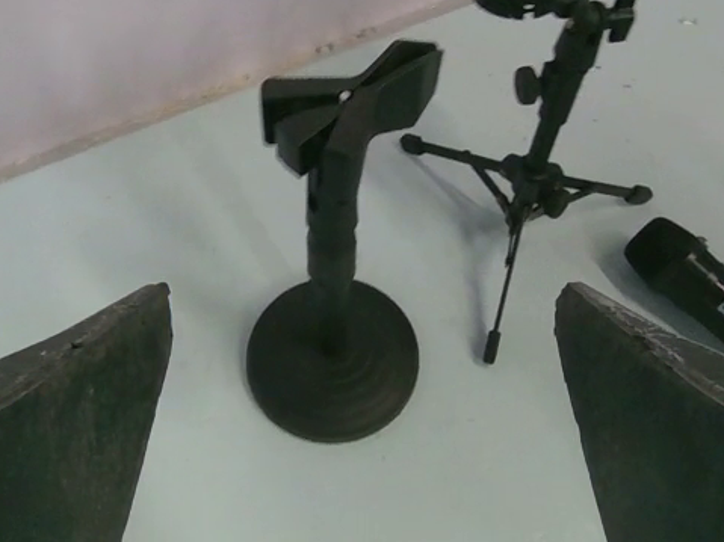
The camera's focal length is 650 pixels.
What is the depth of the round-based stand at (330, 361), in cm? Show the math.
True span ≈ 10.7 cm
Opposite edges: (247, 361), (417, 361)
Span in the image = 417 − 247 = 170 px
Depth = focal length × true span ÷ span in the image = 650 × 10.7 ÷ 170 = 40.9 cm
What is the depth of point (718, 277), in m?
0.422
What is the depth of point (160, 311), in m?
0.141
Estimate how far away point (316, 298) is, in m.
0.353
